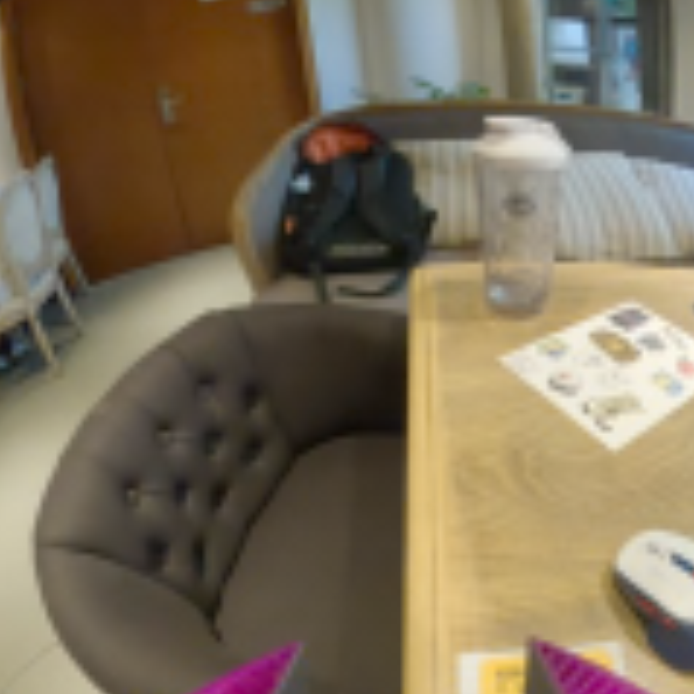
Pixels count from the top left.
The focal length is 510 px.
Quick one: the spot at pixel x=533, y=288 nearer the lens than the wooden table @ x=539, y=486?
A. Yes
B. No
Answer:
B.
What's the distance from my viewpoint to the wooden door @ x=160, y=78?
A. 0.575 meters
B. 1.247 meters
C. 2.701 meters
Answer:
C.
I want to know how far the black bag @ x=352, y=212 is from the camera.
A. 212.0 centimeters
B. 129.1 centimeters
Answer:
B.
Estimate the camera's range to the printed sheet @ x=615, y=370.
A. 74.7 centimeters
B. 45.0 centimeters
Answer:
B.
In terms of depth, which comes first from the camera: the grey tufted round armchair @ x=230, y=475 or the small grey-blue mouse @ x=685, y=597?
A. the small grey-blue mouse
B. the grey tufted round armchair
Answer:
A.
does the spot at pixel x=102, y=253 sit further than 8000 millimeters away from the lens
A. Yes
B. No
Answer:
B.
